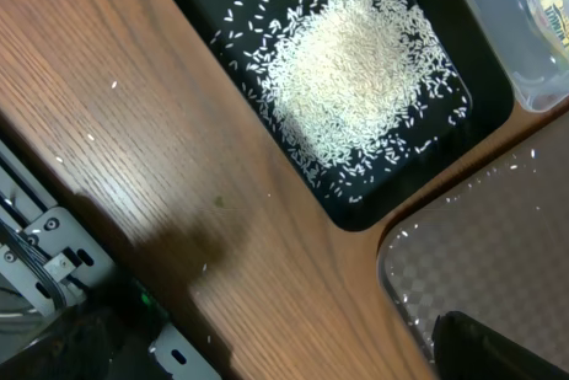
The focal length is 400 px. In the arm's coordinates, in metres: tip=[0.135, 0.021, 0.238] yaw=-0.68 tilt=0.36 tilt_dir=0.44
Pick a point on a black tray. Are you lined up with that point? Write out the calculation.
Black tray: at (484, 87)
Spot straight below the gripper: (220, 195)
Gap right in the image: about 0.225 m
Gap up in the image: about 0.093 m
Image right, in the arm's axes = (cos(yaw), sin(yaw)) = (cos(-0.68), sin(-0.68)) = (0.778, -0.629)
Image up, in the arm's axes = (-sin(yaw), cos(yaw)) = (0.629, 0.778)
Move = gap right * image right + gap up * image up = 0.225 * (0.778, -0.629) + 0.093 * (0.629, 0.778) = (0.234, -0.069) m
Target = tip + move = (0.135, 0.021) + (0.234, -0.069) = (0.369, -0.048) m
Length of the move = sqrt(0.234^2 + (-0.069)^2) = 0.244 m
Lined up (within 0.02 m)? 0.244 >= 0.02, so no
